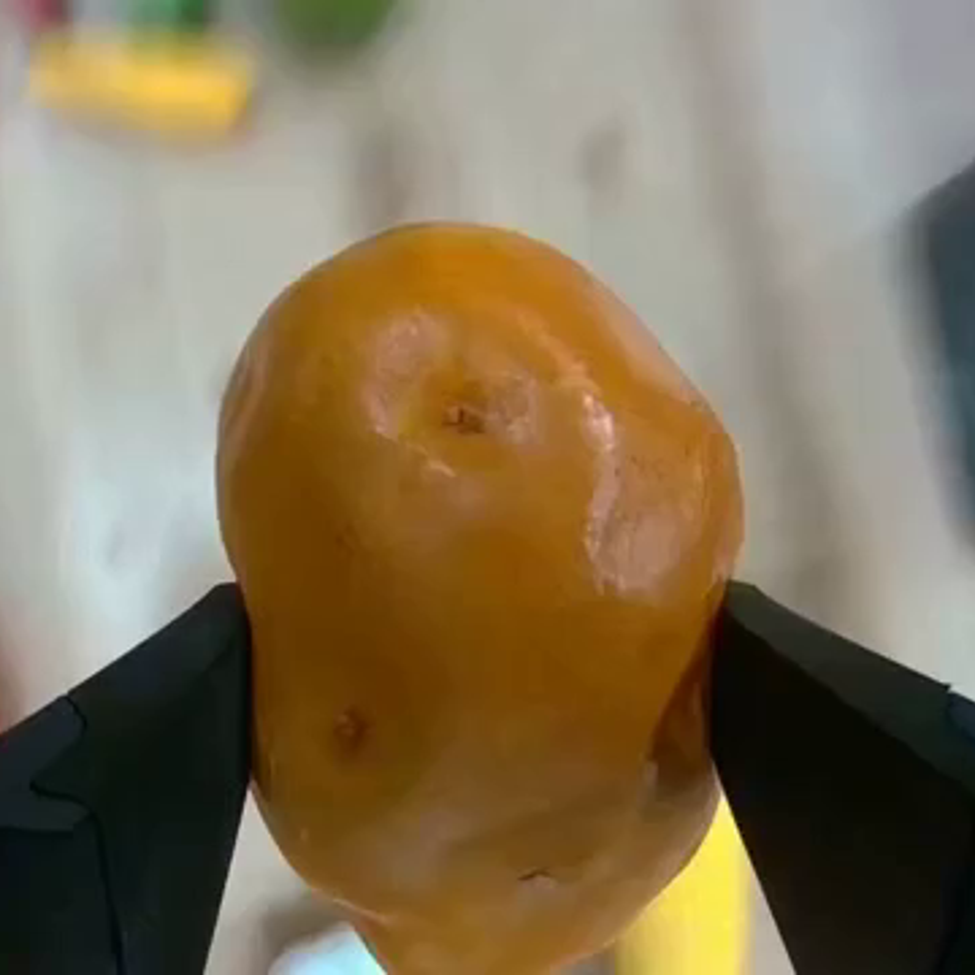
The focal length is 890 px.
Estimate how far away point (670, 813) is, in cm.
10.0
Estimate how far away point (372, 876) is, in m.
0.095
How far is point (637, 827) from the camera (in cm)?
9.8
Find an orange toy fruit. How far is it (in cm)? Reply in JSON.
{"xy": [478, 464], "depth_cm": 8.7}
